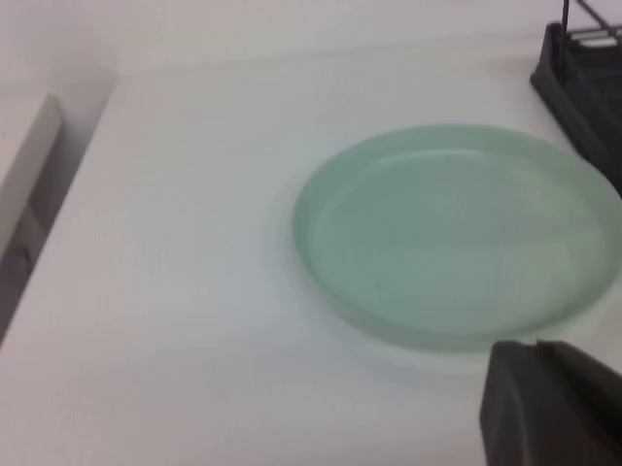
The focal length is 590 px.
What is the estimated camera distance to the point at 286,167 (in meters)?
0.43

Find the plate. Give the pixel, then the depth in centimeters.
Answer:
[457, 233], 35.8 centimeters

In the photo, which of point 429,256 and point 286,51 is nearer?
point 429,256

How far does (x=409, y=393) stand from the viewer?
27.9cm

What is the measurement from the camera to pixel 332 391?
0.28 metres

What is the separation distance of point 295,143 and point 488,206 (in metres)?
0.16

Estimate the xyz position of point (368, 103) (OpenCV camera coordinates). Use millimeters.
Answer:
(51, -114, 485)

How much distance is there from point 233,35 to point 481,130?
0.25 meters

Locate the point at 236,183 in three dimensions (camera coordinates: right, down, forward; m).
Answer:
(-0.051, -0.042, 0.421)

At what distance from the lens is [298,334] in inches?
12.29

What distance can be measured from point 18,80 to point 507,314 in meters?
0.49

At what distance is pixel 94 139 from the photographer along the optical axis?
1.594 ft

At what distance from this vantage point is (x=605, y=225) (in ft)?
1.15

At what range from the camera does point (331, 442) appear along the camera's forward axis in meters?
0.26

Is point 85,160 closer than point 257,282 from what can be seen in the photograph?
No

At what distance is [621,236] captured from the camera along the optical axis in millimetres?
341

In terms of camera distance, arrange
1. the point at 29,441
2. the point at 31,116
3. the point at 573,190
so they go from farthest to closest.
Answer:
the point at 31,116
the point at 573,190
the point at 29,441

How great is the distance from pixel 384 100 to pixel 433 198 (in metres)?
0.14
